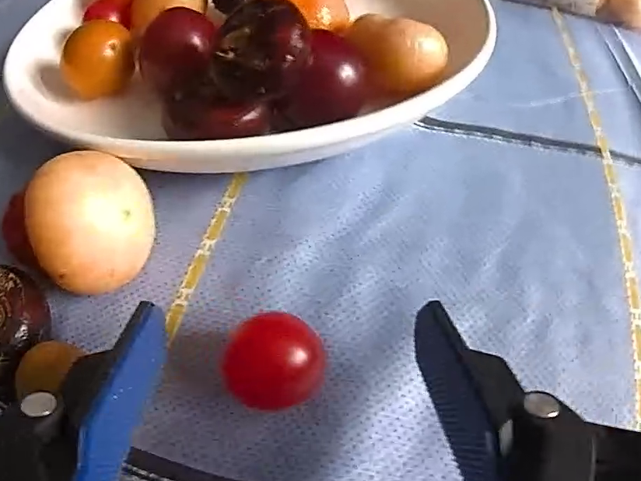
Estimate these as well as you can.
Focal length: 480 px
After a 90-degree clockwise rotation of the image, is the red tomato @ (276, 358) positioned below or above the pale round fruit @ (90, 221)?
below
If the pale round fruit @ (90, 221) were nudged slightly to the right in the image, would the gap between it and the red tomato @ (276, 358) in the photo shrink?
yes
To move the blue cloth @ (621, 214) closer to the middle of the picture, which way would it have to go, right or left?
left
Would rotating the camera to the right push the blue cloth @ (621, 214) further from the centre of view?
no
